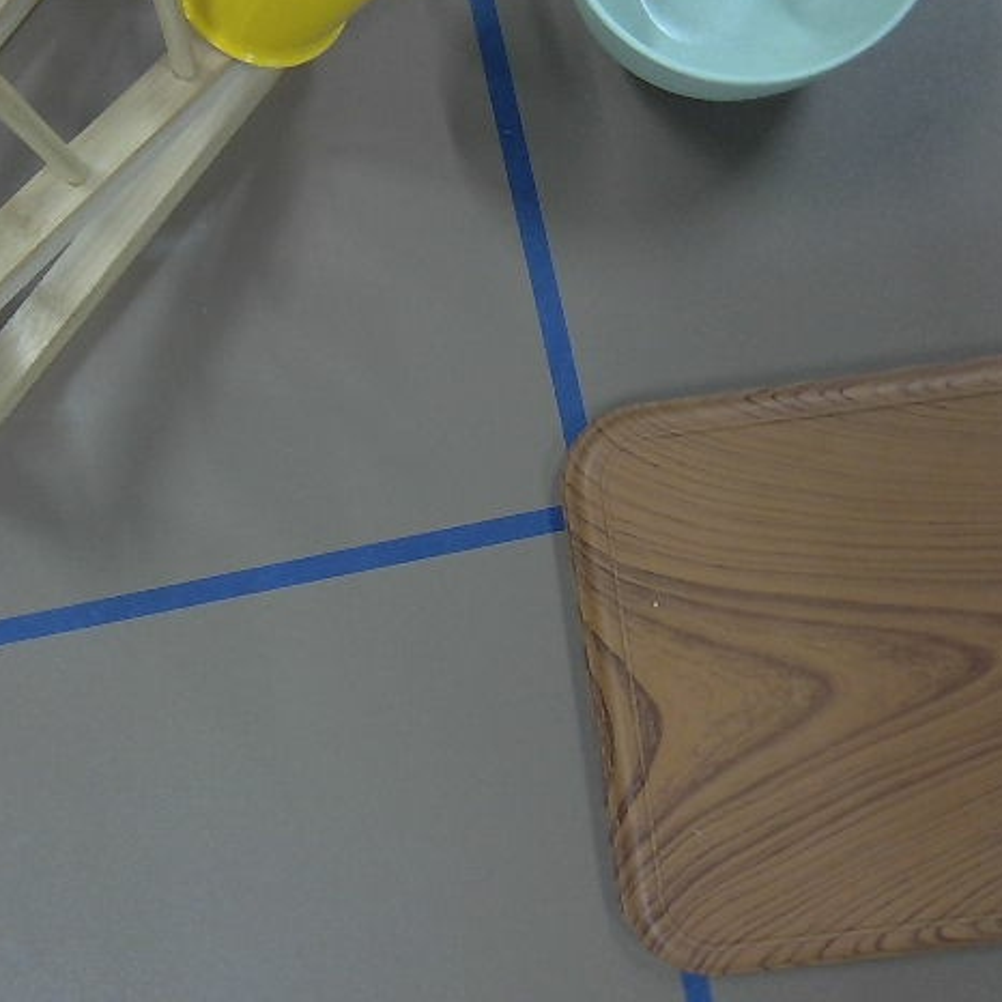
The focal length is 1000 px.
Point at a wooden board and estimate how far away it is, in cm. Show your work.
Location: (813, 562)
Edge pixels: (802, 388), (869, 952)
Size in the image = √((869 − 802)² + (952 − 388)²) = 568 px
Physical size ≈ 21.2 cm
Distance = focal length × physical size ÷ size in the image = 1000 × 21.2 ÷ 568 = 37.3 cm
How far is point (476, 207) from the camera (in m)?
0.403
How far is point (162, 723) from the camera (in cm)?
40.2
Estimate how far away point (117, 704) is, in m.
0.403
